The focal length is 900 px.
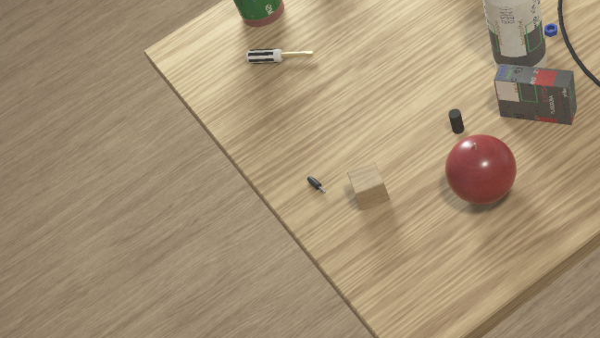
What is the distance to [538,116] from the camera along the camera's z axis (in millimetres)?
1096

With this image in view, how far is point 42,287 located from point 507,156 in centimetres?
172.5

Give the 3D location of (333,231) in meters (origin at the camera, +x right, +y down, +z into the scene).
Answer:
(0.041, 0.075, 1.094)

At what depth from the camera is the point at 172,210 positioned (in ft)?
8.082

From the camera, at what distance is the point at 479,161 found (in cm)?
100.2

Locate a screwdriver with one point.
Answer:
(273, 56)

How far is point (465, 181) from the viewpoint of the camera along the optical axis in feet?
3.309

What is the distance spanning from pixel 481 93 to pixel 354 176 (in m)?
0.212

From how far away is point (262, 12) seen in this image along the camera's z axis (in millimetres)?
1347

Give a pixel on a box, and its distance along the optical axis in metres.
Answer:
[536, 93], 1.064 metres

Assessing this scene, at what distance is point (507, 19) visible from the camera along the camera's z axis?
1.076 meters

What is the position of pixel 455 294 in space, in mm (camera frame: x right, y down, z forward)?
(171, 138, 993)

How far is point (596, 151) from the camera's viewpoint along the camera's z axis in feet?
3.452

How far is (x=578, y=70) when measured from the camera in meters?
1.135
